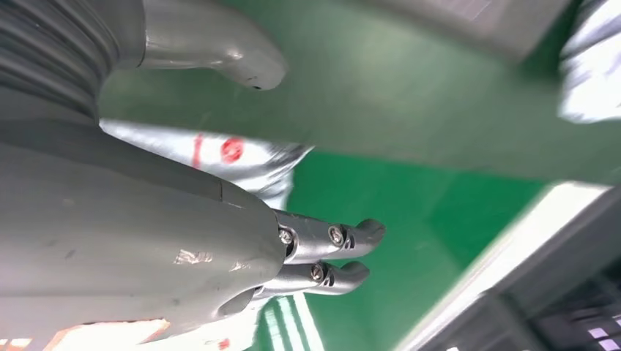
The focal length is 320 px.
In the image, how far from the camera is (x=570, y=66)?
10.87 inches

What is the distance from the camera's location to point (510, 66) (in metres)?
0.27

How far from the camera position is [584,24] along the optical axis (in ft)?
0.79
